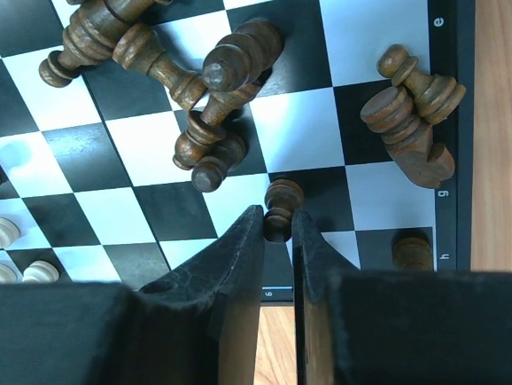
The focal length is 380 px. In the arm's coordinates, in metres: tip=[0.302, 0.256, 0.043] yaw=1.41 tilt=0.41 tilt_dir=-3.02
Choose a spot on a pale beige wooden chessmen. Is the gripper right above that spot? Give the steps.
Pale beige wooden chessmen: at (0, 233)
Going straight down, the gripper lands at: (277, 215)
Offset right in the picture: about -0.145 m
Offset up in the picture: about -0.031 m
Picture right, in the arm's axes = (cos(yaw), sin(yaw)) = (cos(1.41), sin(1.41)) = (0.160, 0.987)
Picture up, in the arm's axes = (-sin(yaw), cos(yaw)) = (-0.987, 0.160)
Move = offset right * picture right + offset up * picture up = -0.145 * (0.160, 0.987) + (-0.031) * (-0.987, 0.160) = (0.007, -0.148) m
Target = tip + move = (0.302, 0.256) + (0.007, -0.148) = (0.309, 0.108) m
Distance to move = sqrt(0.007^2 + (-0.148)^2) = 0.148 m
Lined up (within 0.02 m)? 0.148 >= 0.02, so no
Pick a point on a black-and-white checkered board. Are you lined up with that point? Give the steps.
Black-and-white checkered board: at (107, 209)
Going straight down, the gripper lands at: (277, 215)
Offset right in the picture: about -0.086 m
Offset up in the picture: about -0.015 m
Picture right, in the arm's axes = (cos(yaw), sin(yaw)) = (cos(1.41), sin(1.41)) = (0.160, 0.987)
Picture up, in the arm's axes = (-sin(yaw), cos(yaw)) = (-0.987, 0.160)
Move = offset right * picture right + offset up * picture up = -0.086 * (0.160, 0.987) + (-0.015) * (-0.987, 0.160) = (0.001, -0.087) m
Target = tip + move = (0.302, 0.256) + (0.001, -0.087) = (0.303, 0.169) m
Distance to move = sqrt(0.001^2 + (-0.087)^2) = 0.087 m
Lined up (within 0.02 m)? 0.087 >= 0.02, so no
